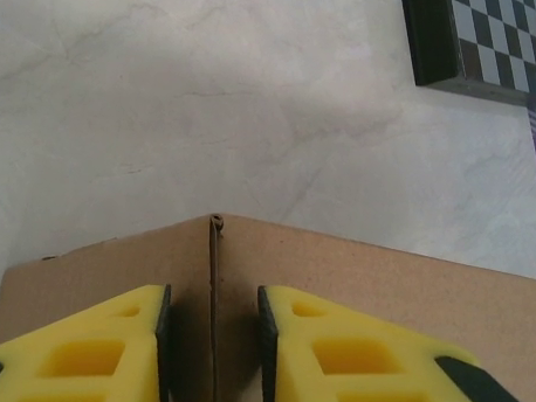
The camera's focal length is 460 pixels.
(1) How far forward is the cardboard seen at <527, 328>, measured from the fingertips along where the gripper points, in cm?
Solution: 5.0 cm
(2) image from the wrist: is it up or down to get on the cardboard seen at <527, 328>
Solution: down
(3) Is the cardboard seen at <527, 328> leftward or rightward of the gripper?
Solution: right
